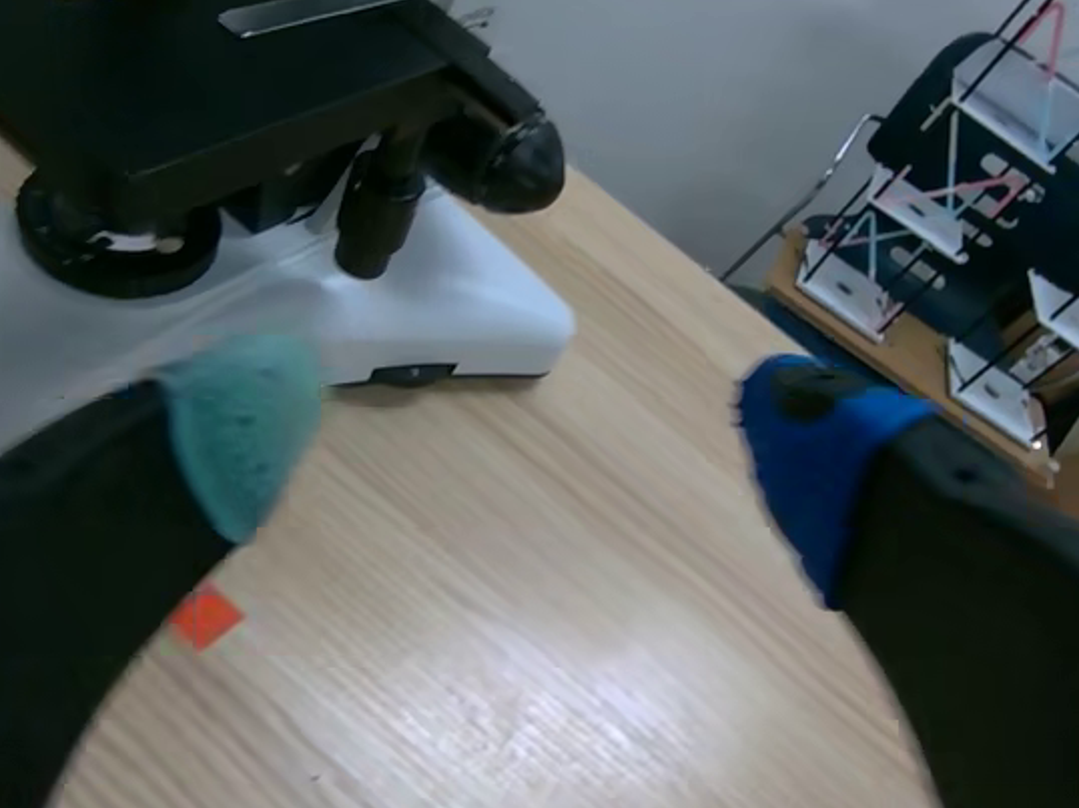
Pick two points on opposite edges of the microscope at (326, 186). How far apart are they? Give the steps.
Actual size ≈ 19.7 cm
Opposite edges: (23, 186), (562, 186)
Size in the image = 562 - 23 = 539 px
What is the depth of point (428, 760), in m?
0.294
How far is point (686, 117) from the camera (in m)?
1.398
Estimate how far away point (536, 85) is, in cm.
132.0
